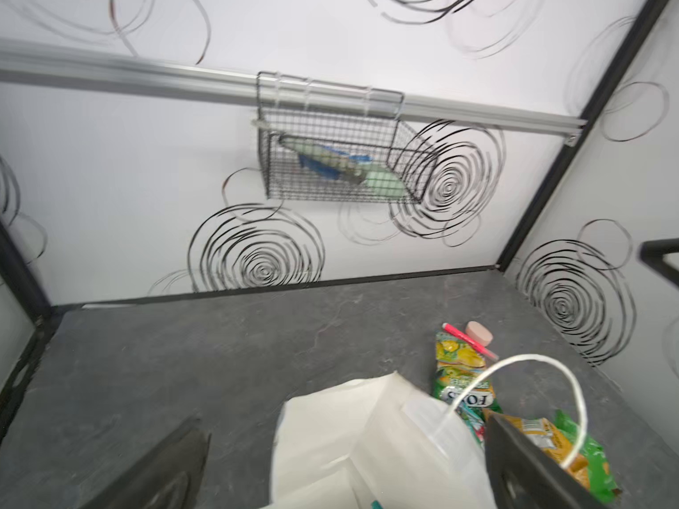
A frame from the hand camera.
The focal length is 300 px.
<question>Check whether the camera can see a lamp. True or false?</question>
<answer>false</answer>
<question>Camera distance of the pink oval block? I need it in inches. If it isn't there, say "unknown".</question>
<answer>26.9</answer>
